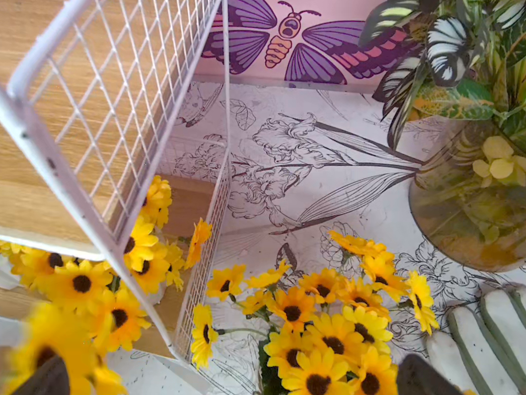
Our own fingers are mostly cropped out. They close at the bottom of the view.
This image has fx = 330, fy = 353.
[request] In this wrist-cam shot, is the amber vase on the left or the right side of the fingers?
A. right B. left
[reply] A
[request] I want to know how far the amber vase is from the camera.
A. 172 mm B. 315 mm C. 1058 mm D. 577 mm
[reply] B
